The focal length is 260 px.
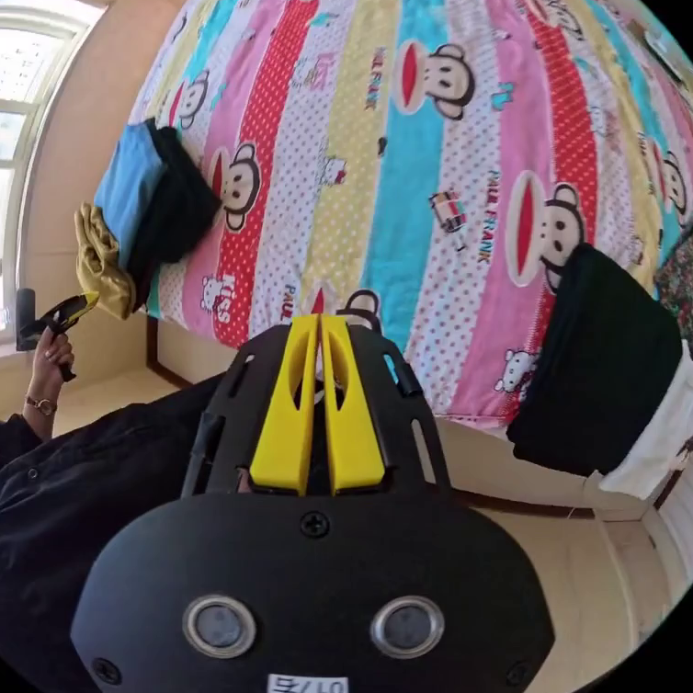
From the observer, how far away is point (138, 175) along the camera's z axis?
0.341m

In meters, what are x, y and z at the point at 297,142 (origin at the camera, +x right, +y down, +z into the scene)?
(-0.084, -0.390, 0.393)

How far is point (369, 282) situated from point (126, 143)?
69.4 cm

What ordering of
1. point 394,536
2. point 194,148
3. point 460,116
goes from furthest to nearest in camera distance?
point 194,148
point 460,116
point 394,536

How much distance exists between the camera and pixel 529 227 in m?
0.343

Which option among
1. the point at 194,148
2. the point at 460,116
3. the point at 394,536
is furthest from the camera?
the point at 194,148

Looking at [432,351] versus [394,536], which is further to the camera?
[432,351]

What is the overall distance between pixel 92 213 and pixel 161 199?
0.888 ft

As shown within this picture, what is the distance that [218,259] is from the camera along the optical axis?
50.0 cm

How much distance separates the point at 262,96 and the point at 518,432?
33.71 inches

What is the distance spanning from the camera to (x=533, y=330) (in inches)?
14.74

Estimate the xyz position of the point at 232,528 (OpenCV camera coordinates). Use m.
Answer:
(-0.022, 0.039, 0.044)

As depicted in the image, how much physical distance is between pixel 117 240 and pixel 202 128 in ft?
1.181

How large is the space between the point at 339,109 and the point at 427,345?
1.529 feet

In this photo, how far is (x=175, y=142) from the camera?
0.432 m

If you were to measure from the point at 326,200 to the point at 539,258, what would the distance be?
1.248 feet

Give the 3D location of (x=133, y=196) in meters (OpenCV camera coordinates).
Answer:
(-0.439, -0.311, 0.358)

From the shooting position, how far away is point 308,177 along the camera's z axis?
408 mm

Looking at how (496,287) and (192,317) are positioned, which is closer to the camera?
(496,287)

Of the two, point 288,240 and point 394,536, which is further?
point 288,240

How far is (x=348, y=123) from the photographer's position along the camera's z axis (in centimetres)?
36.4

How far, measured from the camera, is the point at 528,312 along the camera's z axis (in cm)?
37.2

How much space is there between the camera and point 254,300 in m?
0.489
